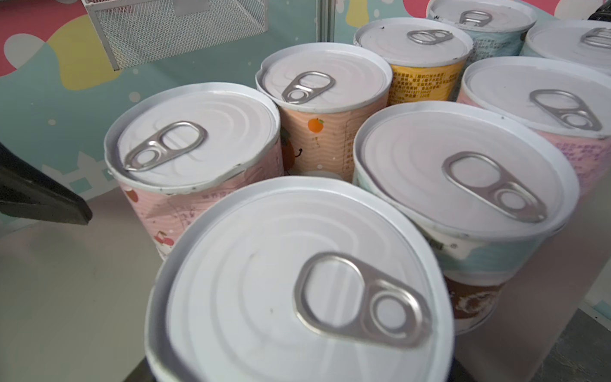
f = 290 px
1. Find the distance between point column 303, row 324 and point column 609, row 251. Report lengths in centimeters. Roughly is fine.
18cm
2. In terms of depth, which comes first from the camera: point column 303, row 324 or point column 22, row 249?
point column 303, row 324
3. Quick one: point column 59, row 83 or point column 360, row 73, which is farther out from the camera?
point column 59, row 83
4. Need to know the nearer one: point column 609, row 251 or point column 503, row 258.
point column 503, row 258
